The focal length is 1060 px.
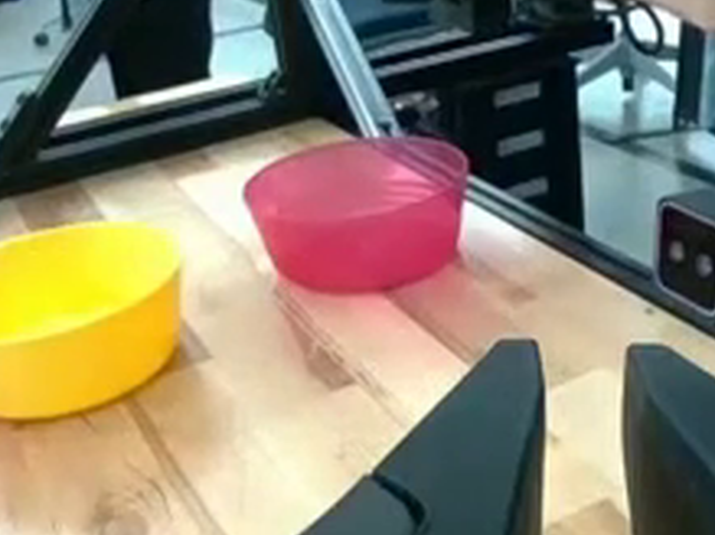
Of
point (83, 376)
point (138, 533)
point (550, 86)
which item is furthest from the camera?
point (550, 86)

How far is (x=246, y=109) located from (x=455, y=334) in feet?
1.316

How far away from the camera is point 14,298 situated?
1.781ft

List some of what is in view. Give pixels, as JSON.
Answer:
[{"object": "red-pink bowl", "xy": [354, 210]}]

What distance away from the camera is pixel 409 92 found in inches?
34.93

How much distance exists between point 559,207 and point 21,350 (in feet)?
2.094

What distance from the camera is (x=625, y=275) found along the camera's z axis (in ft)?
1.633

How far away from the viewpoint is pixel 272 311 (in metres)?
0.531

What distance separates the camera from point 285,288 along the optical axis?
1.814 ft

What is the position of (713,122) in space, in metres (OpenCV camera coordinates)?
(1.045, -0.425, 2.988)

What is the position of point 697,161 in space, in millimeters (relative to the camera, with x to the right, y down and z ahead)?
(939, -292, 2823)

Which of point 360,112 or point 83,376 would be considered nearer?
point 83,376

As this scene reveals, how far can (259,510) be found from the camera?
38.5 centimetres

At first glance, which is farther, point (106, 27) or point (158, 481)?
point (106, 27)

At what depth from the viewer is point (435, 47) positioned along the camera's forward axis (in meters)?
0.911

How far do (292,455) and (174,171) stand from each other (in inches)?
15.35

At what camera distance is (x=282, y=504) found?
387 mm

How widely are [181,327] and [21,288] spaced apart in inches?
3.23
